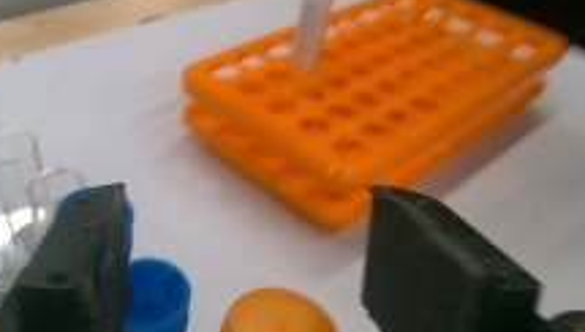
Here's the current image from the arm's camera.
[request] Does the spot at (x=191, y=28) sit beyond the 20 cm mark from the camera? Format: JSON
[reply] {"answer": true}
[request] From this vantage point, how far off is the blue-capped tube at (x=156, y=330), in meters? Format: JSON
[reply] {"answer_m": 0.092}
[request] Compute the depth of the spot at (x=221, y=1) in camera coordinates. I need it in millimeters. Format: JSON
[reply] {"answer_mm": 585}
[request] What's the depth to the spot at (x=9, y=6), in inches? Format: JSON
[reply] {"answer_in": 75.6}
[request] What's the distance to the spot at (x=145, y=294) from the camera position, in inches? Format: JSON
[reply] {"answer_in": 3.7}
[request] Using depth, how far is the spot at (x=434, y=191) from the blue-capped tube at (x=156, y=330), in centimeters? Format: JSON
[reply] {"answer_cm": 29.0}
